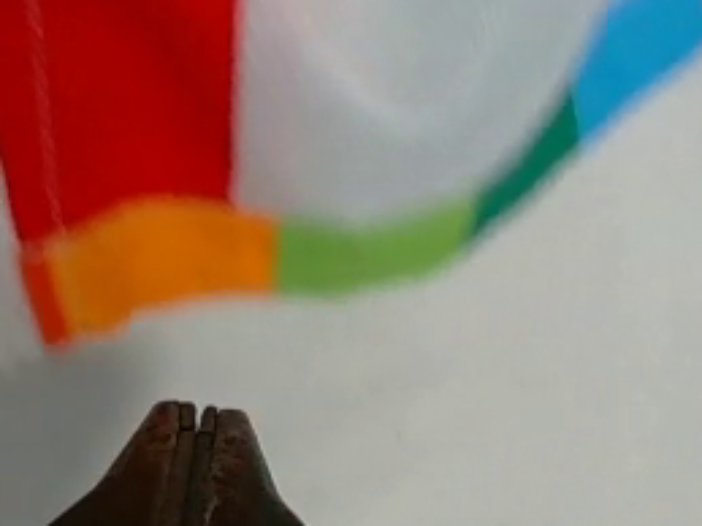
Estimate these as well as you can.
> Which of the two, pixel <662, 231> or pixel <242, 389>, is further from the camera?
pixel <662, 231>
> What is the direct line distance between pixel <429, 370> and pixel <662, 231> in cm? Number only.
5.9
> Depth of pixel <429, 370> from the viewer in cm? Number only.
21.5
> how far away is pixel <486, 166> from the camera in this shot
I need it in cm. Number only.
19.9
